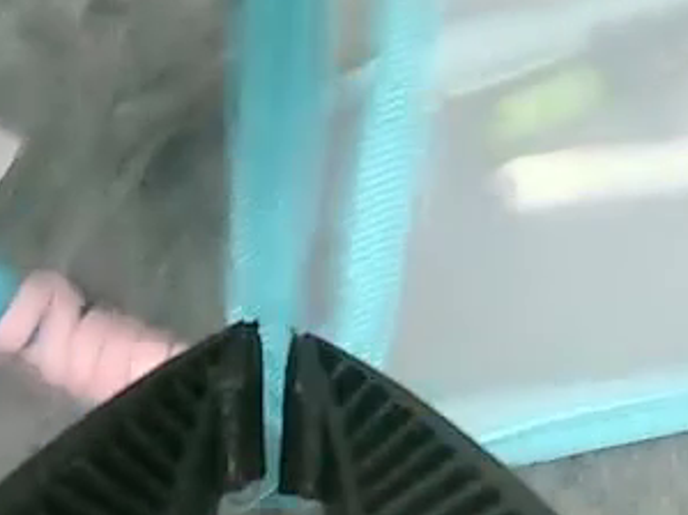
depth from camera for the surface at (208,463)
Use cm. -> 11.4 cm
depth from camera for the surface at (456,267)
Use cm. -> 23.5 cm
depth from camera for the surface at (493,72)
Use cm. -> 24.4 cm
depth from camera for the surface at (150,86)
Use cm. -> 19.9 cm
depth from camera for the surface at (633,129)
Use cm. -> 26.6 cm
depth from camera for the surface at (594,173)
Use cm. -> 25.8 cm
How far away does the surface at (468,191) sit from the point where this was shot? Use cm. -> 23.8 cm
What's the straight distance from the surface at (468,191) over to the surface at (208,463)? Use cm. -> 13.6 cm
